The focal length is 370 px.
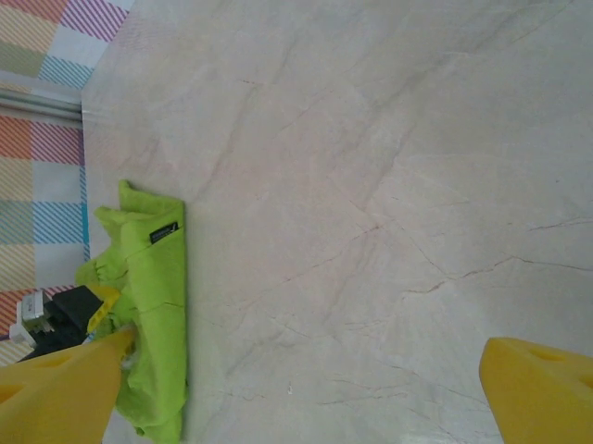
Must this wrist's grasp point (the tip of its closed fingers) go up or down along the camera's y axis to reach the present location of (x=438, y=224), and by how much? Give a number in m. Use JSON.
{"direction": "up", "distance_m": 0.034}

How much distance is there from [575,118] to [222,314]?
0.323 m

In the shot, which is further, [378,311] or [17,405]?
[378,311]

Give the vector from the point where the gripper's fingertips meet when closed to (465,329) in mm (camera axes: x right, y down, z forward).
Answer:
(96, 25, 111)

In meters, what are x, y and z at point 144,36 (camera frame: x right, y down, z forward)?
(-0.213, -0.269, 0.519)

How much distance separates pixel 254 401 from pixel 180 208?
22.1 centimetres

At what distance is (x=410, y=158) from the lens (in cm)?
22.9

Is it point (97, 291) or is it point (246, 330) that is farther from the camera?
point (97, 291)

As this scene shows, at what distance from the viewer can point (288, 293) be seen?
12.02 inches

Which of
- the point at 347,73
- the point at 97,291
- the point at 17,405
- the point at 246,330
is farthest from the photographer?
the point at 97,291

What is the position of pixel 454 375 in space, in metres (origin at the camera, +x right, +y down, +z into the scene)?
(0.093, 0.088, 0.208)

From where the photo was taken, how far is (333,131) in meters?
0.273

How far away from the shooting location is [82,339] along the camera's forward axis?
15.65 inches

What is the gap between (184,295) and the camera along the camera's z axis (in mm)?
416

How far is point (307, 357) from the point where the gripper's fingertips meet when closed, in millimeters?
210

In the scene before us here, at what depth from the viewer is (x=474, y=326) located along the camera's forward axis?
0.201 m

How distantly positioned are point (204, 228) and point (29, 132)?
23.42 inches

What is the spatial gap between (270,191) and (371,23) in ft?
0.496

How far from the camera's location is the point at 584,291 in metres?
0.167

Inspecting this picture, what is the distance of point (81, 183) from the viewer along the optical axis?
2.592 ft

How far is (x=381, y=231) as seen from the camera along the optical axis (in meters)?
0.243

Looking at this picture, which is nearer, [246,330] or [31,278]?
[246,330]

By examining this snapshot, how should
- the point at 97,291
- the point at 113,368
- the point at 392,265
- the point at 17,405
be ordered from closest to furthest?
1. the point at 17,405
2. the point at 113,368
3. the point at 392,265
4. the point at 97,291

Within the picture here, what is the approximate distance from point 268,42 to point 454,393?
0.310 meters

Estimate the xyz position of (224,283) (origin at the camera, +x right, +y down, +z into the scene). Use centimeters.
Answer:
(-6.9, 6.2, 37.1)

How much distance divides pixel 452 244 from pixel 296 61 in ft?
0.640

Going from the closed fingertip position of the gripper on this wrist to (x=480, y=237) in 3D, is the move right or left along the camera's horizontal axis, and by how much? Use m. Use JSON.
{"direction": "right", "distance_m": 0.102}
